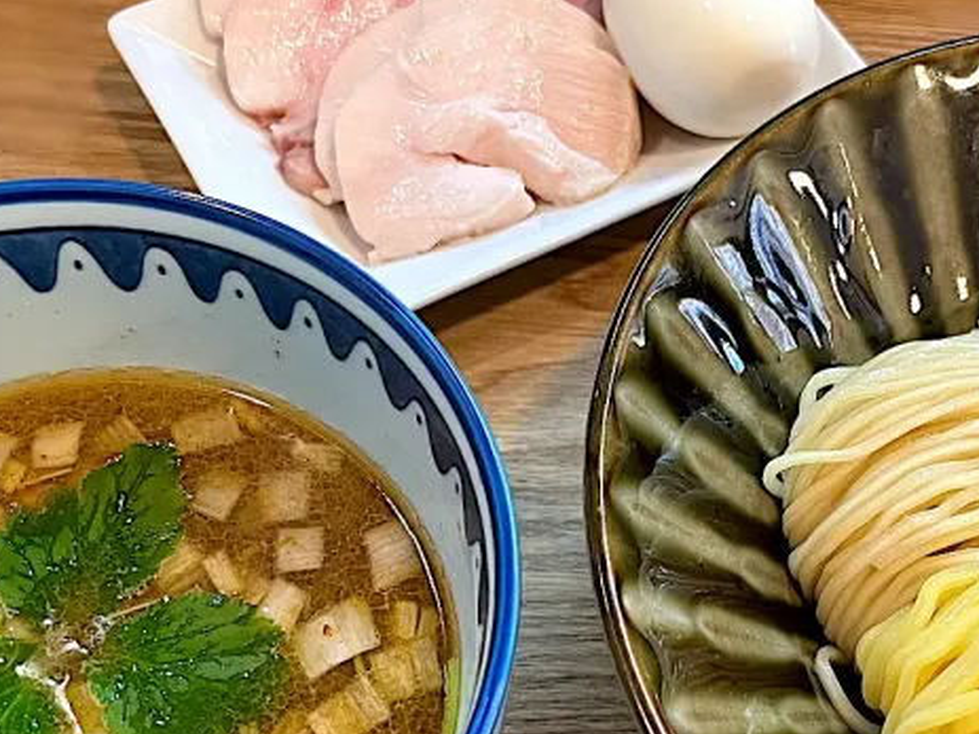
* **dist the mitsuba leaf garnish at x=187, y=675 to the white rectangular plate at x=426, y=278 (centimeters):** 11
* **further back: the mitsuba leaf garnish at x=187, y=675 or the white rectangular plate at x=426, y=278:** white rectangular plate
